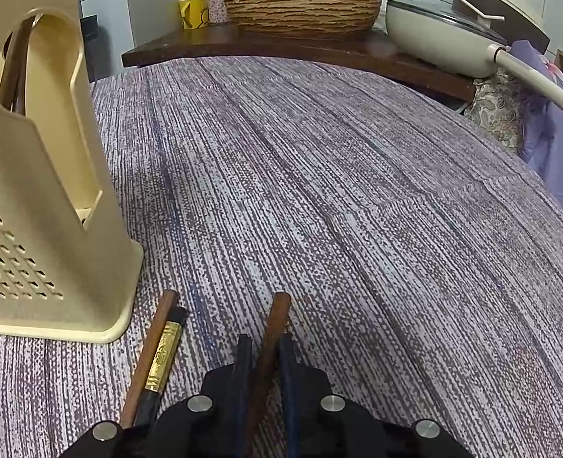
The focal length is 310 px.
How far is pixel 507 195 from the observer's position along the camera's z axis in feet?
0.720

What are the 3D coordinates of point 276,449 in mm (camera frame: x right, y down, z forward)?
(-1, 81, 94)

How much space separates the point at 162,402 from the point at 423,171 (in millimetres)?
232

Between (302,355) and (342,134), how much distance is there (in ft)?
0.643

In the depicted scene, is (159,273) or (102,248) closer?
(102,248)

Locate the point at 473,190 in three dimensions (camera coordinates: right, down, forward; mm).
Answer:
(156, -35, 217)

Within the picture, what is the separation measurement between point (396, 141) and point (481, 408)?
0.731ft

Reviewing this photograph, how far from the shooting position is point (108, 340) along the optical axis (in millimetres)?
118

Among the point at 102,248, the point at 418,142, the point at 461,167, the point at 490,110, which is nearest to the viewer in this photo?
the point at 102,248

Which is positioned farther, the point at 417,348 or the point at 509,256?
the point at 509,256

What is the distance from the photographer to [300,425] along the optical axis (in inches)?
2.57

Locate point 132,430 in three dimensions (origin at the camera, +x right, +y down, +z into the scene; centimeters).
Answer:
(-3.8, 5.1, 6.0)

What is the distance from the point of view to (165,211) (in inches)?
7.06

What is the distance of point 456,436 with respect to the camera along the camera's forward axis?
0.094m

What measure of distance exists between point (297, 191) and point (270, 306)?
8.5 cm

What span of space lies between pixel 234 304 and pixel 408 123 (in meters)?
0.261

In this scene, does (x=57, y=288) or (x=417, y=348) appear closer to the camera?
(x=57, y=288)

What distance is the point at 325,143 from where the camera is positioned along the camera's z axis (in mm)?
244

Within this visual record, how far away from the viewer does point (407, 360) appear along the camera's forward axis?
0.397 ft

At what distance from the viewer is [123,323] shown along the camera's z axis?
0.403 feet

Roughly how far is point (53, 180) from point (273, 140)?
0.187 metres

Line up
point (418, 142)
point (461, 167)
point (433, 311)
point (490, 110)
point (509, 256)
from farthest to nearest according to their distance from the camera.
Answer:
point (490, 110) > point (418, 142) > point (461, 167) > point (509, 256) > point (433, 311)

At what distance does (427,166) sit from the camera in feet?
0.765
